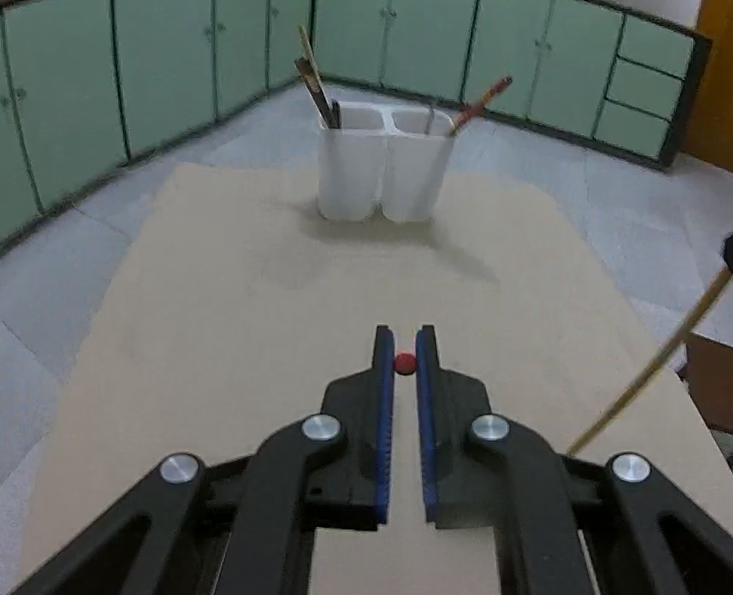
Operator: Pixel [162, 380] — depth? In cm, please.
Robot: approximately 36.1 cm
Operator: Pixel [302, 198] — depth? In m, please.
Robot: approximately 0.577 m
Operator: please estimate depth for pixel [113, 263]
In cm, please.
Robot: approximately 121.8 cm
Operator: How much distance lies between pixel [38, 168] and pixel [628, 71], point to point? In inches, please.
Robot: approximately 101.1 in
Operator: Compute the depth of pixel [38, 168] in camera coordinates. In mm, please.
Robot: approximately 1188 mm
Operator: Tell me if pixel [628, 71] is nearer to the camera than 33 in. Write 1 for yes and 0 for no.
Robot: 0
